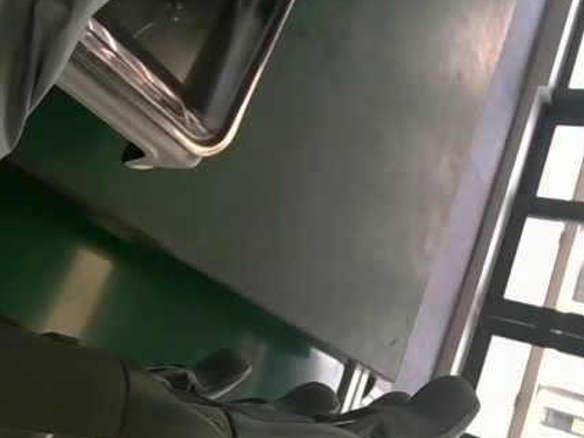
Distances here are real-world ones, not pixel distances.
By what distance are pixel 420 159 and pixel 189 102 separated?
1.369 ft

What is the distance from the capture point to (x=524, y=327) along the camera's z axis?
9.704 ft

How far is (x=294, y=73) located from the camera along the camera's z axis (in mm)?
451

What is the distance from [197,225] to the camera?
389 millimetres

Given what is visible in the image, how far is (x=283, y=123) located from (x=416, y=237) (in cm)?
25.9

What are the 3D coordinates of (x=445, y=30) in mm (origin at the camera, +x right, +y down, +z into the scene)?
(165, -201, 636)

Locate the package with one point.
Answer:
(10, 32)

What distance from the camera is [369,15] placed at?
1.712ft

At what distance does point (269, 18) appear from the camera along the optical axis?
276 mm

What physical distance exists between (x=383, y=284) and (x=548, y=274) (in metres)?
2.791

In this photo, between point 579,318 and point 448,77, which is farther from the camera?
point 579,318

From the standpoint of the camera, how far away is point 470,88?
704mm

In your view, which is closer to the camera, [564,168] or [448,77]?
[448,77]

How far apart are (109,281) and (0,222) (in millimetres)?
78

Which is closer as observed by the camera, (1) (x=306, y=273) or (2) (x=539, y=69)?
(1) (x=306, y=273)

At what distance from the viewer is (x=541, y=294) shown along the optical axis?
3040 millimetres

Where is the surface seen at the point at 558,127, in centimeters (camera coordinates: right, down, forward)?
(152.6, -52.3, 334.6)

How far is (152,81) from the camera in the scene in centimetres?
23.8
